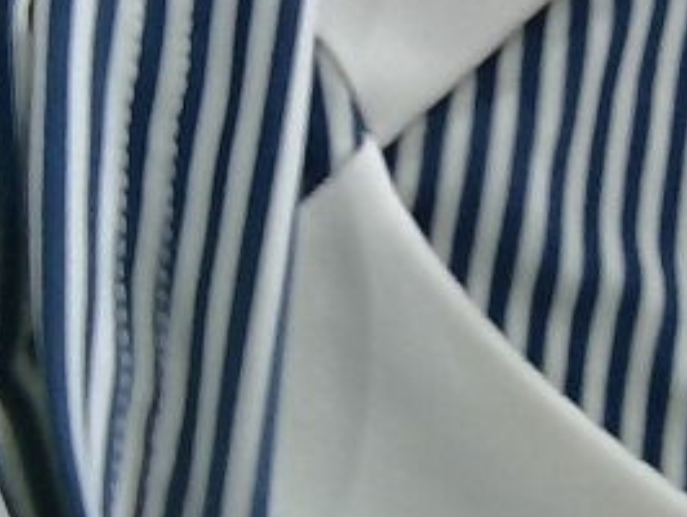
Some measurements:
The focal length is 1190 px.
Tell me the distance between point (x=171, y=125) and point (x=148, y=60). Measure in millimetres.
roughly 9 mm
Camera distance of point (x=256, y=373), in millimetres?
It's about 151 mm away.
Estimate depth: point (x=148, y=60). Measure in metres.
The camera is 0.155 m from point (x=148, y=60).
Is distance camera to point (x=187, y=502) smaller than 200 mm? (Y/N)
Y
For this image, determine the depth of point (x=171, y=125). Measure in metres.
I'd say 0.154 m.
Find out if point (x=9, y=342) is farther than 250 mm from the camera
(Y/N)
N
